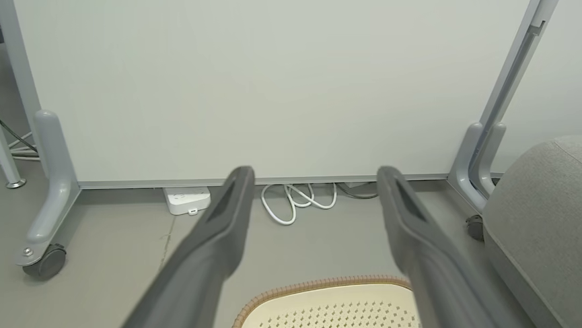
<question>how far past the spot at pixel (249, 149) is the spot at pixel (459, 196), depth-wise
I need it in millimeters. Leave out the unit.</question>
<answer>182</answer>
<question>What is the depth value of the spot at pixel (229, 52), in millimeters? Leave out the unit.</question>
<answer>617</answer>
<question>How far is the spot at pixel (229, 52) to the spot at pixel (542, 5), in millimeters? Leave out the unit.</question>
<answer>674</answer>
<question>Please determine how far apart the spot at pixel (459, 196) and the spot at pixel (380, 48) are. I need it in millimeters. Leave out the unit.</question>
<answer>533</answer>
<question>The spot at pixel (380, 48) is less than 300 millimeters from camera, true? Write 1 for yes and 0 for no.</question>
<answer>0</answer>
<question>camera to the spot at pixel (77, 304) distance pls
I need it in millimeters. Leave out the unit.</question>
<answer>590</answer>
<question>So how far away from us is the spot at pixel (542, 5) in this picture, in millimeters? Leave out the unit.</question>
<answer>642</answer>
